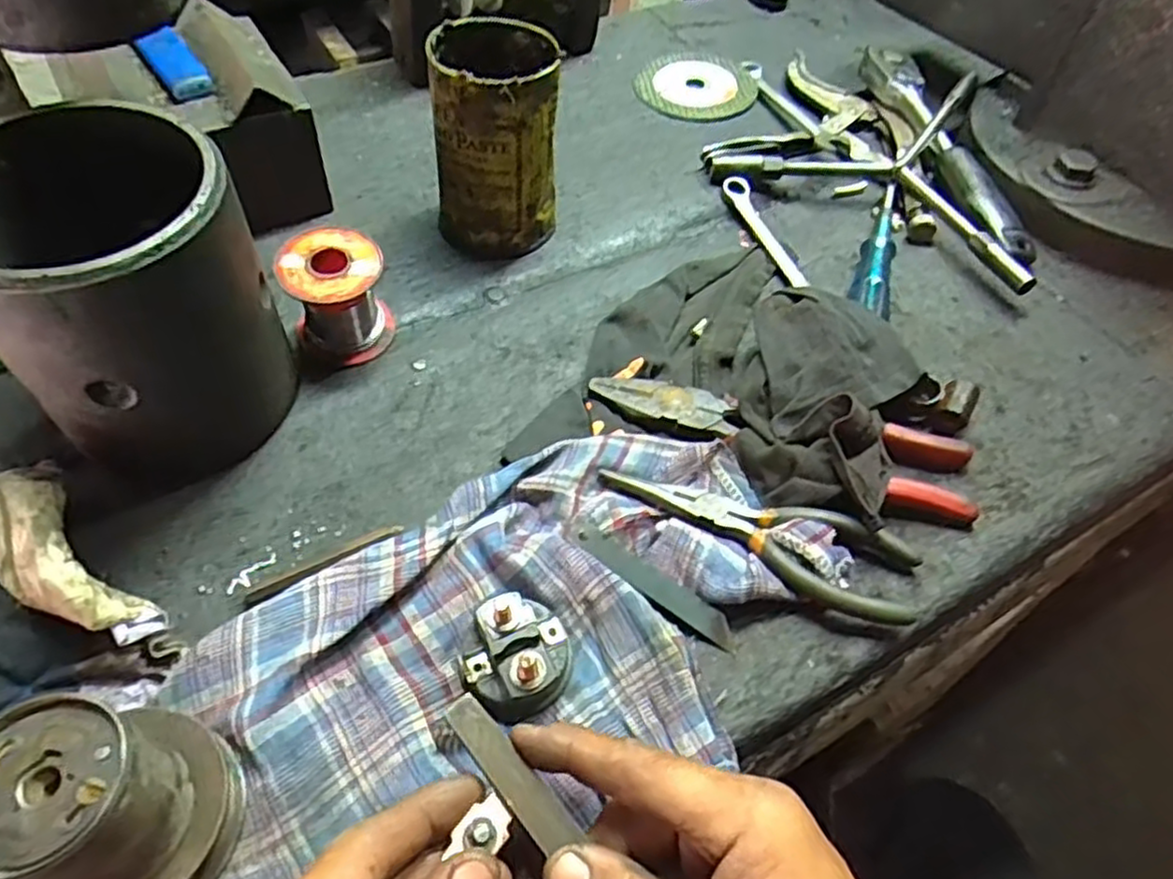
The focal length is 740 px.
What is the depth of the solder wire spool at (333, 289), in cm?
39.8
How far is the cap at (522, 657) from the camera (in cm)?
30.7
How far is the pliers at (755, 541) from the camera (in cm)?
35.2
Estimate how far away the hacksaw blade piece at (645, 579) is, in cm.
33.9
